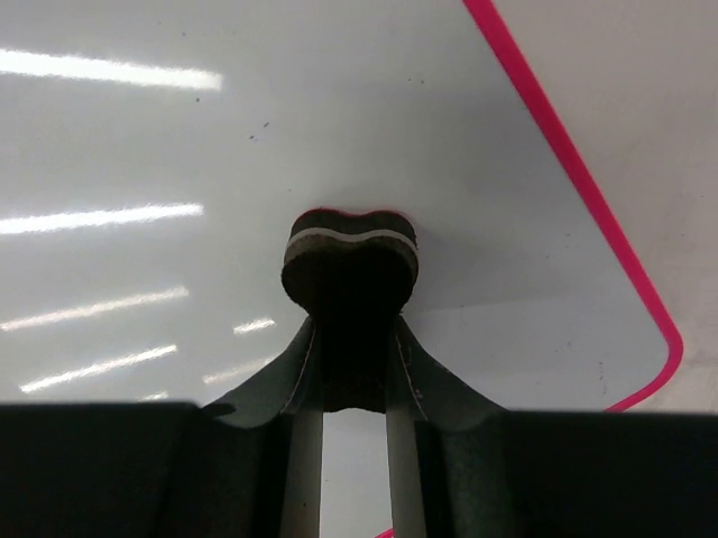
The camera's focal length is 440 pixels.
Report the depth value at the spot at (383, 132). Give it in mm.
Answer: 126 millimeters.
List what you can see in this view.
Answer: A dark object with a pale stripe between two gripper fingers, over a glossy white surface with a pink edge.
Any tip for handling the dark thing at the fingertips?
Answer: Grip its sides gently
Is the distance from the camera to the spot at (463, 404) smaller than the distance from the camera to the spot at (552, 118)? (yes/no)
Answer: Yes.
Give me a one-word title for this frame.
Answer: Grasp
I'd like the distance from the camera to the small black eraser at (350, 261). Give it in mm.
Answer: 120 millimeters.
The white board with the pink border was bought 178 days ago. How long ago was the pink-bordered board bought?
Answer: It was bought 178 days ago.
